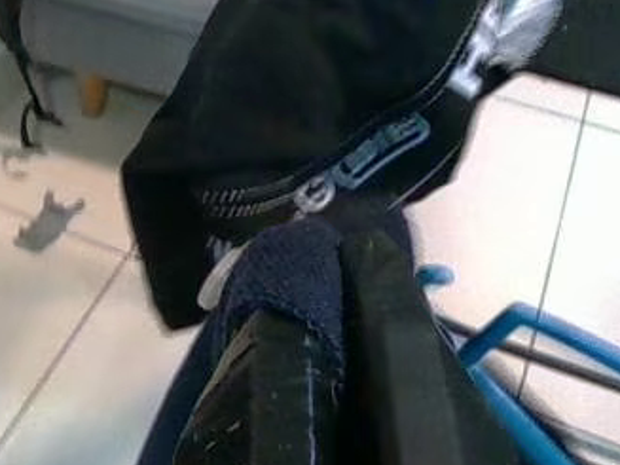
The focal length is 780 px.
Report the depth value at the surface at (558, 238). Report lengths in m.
Roughly 1.027 m from the viewpoint.
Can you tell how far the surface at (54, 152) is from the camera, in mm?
1075 mm or so.
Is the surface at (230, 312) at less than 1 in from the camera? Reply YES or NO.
NO.
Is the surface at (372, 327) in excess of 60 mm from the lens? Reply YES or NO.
YES.
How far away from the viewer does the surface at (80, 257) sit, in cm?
97.7 cm.
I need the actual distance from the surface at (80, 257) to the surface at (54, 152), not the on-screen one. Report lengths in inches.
7.5 in or so.
